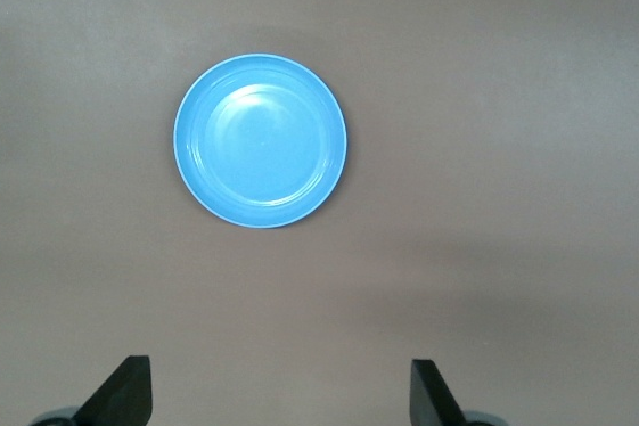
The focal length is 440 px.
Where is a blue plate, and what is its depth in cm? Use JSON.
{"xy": [259, 125], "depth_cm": 52.1}
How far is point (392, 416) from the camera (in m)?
0.60
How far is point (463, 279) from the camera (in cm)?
56.2
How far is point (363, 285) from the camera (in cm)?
56.3
